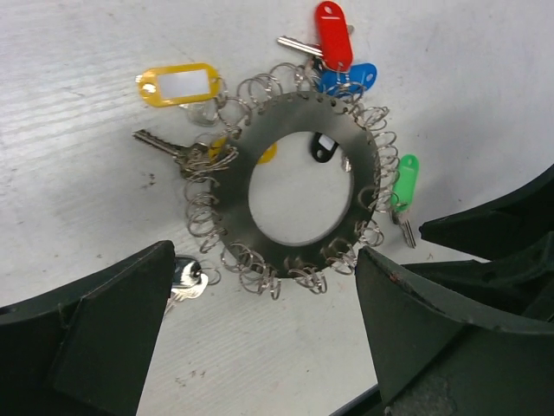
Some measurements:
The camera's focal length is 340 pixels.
Of the yellow key located at (189, 82) and the blue key located at (362, 74), the fingertips are closer to the yellow key.
